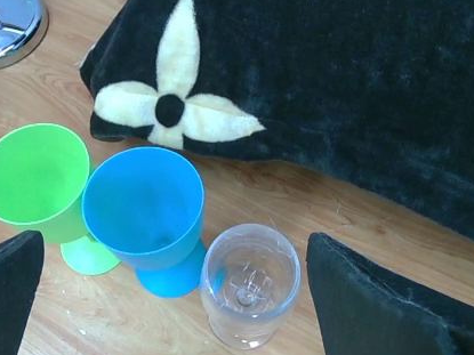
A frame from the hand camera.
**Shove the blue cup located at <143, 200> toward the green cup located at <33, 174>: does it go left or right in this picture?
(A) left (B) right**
(A)

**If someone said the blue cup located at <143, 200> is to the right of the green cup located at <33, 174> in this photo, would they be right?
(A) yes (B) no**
(A)

